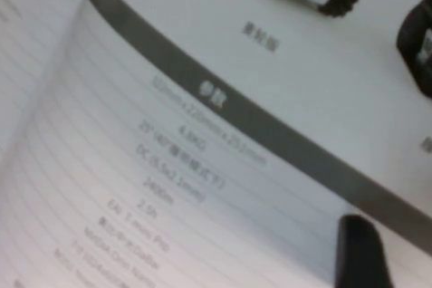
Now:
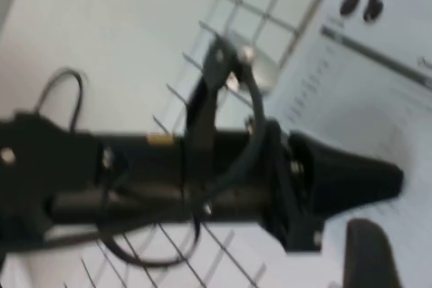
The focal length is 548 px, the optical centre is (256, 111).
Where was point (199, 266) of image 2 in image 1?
out of view
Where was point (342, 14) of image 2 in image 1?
out of view
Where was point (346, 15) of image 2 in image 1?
out of view
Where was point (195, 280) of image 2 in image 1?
out of view
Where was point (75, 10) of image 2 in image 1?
out of view
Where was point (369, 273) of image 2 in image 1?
on the gripper
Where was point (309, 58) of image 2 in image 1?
out of view
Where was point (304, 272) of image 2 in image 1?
out of view
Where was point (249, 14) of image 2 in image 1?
out of view
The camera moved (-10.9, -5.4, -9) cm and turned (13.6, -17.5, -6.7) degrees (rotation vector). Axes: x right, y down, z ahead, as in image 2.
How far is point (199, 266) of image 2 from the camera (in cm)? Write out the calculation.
Same point in image 1: out of view, so can't triangulate
Depth by eye ~ 50.9 cm
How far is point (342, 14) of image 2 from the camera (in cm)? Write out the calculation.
Same point in image 1: out of view, so can't triangulate
Depth by eye ~ 44.6 cm
